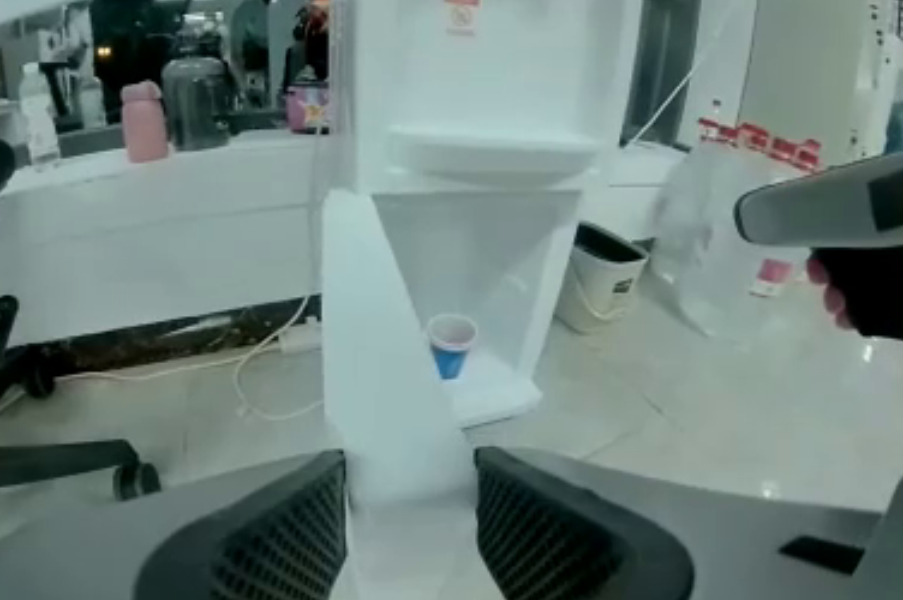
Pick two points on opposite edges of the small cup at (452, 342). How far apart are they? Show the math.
Physical size ≈ 9.5 cm
Opposite edges: (452, 315), (452, 378)
Size in the image = 378 - 315 = 63 px
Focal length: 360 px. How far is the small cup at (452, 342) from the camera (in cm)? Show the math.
Depth = focal length · physical size / size in the image = 360 · 9.5 / 63 = 54.3 cm
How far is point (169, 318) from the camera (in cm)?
60.5
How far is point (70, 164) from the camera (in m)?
0.556
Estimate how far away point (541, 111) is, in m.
0.347
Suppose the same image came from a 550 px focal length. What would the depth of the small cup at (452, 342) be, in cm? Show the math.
Depth = focal length · physical size / size in the image = 550 · 9.5 / 63 = 82.9 cm
